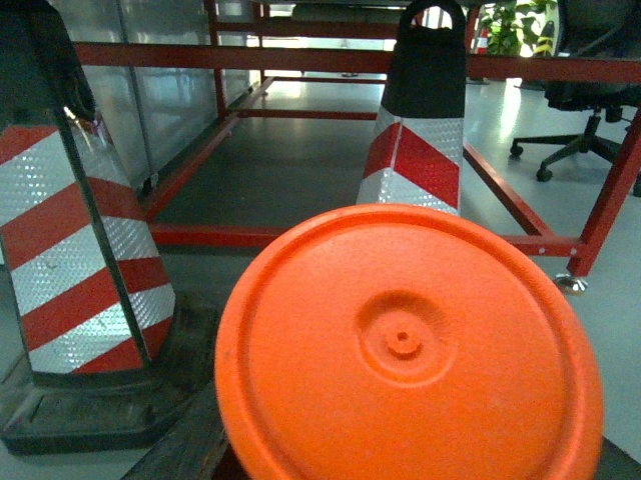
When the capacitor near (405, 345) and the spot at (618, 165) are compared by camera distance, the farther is the spot at (618, 165).
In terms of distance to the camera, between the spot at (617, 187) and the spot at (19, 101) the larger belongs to the spot at (617, 187).
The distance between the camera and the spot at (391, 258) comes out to 6.4 centimeters.
